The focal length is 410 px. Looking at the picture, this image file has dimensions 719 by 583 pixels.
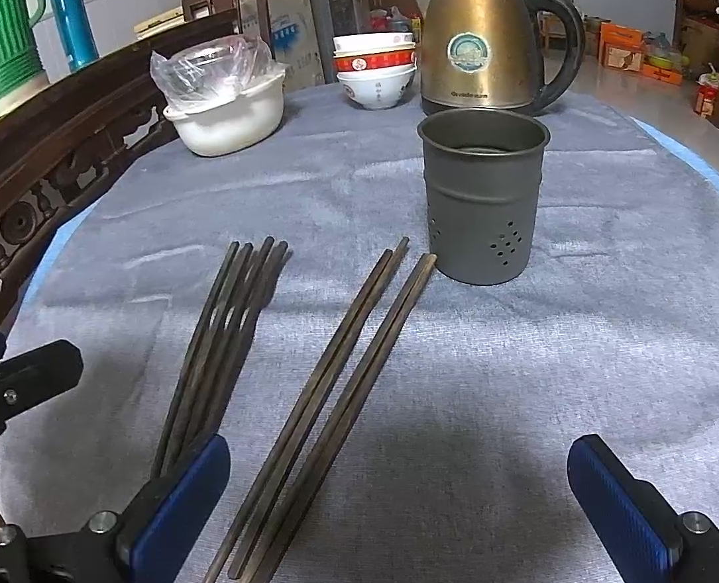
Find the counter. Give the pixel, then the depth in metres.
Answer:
[588,379], 0.203 metres

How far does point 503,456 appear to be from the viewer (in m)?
0.18

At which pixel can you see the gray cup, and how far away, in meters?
(482, 194), 0.221 meters

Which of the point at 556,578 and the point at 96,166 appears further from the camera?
the point at 96,166

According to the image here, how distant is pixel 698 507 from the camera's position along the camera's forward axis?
0.13 m

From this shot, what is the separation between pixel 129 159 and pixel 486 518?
0.73 meters

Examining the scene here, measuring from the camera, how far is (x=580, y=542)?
5.57 inches

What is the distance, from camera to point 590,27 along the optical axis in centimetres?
293.9

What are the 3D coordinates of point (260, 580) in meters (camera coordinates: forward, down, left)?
(0.153, 0.135, 0.051)

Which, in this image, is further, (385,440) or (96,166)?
(96,166)

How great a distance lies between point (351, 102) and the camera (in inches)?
23.41

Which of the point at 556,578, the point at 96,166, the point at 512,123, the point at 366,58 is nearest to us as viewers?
the point at 556,578

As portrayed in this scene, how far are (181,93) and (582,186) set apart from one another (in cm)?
48.8

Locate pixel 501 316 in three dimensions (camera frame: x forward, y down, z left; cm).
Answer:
(24.3, 1.5, -8.9)

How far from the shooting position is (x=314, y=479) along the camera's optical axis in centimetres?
19.0

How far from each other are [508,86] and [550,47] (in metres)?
4.08

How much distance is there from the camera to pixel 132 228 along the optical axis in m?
0.42

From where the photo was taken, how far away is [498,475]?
0.578ft

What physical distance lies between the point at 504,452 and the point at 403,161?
320 mm
